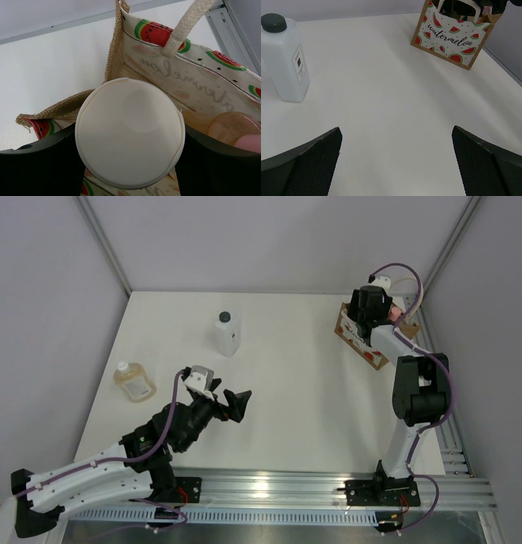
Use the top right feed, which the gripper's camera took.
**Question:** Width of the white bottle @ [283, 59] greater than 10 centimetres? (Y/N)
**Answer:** N

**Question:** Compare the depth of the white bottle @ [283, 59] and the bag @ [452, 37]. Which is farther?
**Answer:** The bag

